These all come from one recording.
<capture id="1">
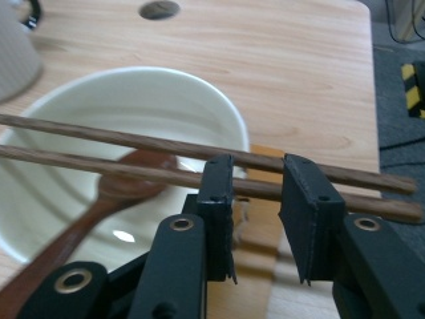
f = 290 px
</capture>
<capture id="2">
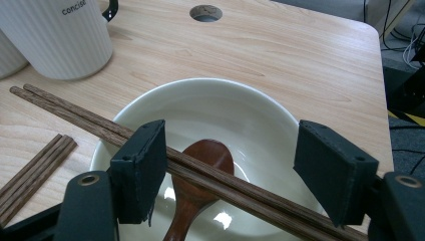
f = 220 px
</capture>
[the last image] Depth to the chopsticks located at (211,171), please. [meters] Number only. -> 0.093
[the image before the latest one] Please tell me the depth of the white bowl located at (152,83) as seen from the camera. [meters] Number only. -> 0.179
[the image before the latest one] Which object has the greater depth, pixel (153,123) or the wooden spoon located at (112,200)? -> pixel (153,123)
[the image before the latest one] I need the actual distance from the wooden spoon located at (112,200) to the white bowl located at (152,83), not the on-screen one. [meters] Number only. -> 0.082
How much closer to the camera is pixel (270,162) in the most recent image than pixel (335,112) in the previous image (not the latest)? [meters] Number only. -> 0.084
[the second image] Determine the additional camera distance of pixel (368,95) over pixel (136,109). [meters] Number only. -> 0.108
